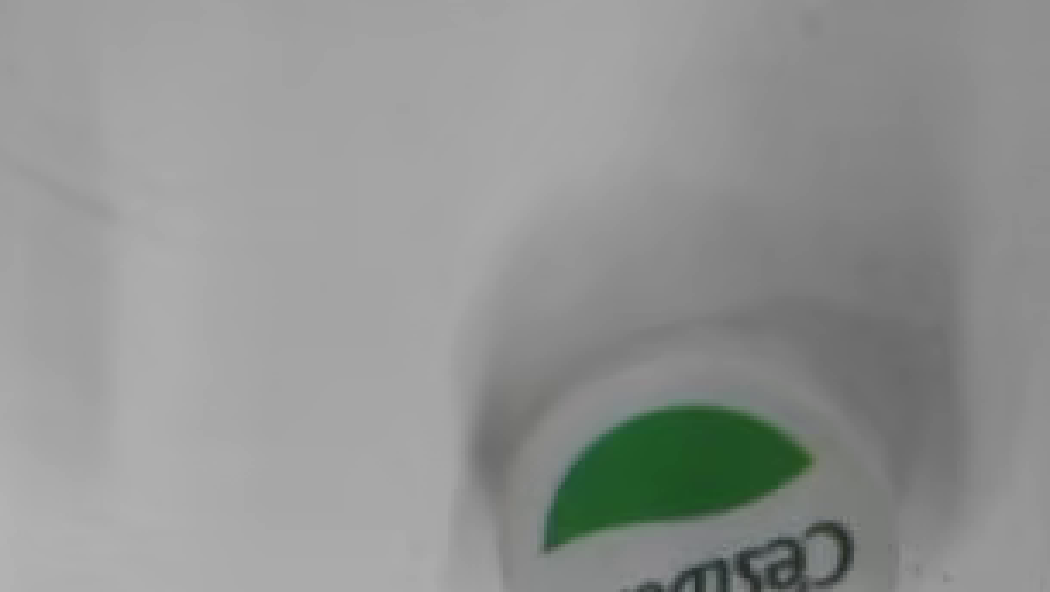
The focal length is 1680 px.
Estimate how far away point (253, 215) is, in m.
0.136
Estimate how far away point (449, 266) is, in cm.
13.5
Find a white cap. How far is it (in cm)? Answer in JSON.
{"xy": [700, 538], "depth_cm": 12.4}
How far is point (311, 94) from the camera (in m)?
0.134
